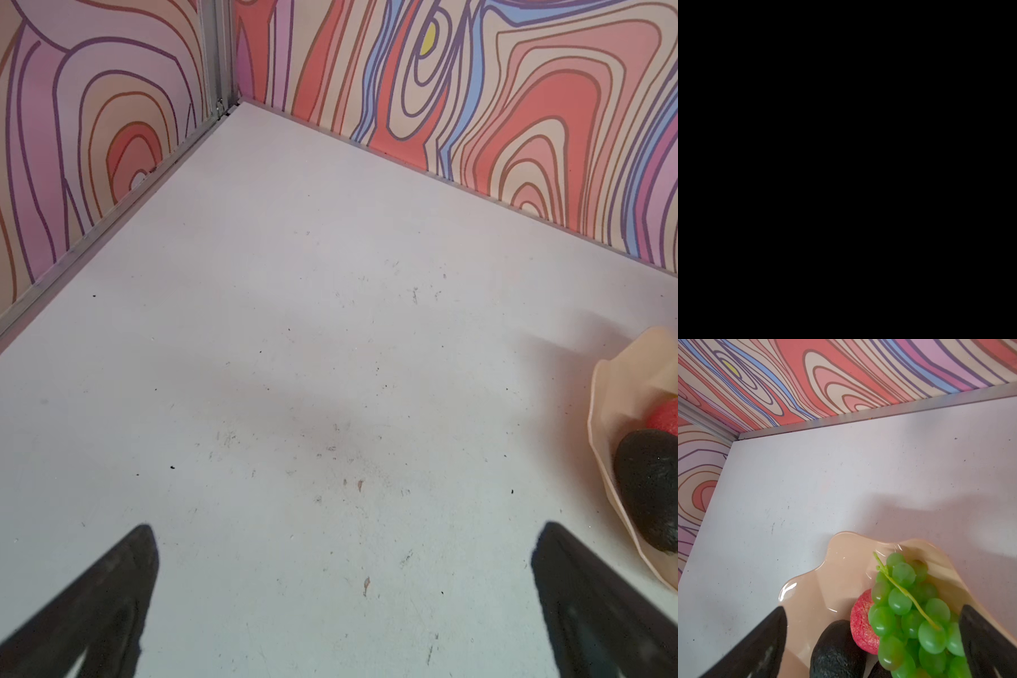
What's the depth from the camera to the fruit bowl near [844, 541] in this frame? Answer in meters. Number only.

0.219

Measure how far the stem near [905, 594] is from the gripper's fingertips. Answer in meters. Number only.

0.068

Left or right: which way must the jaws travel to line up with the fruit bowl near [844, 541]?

left

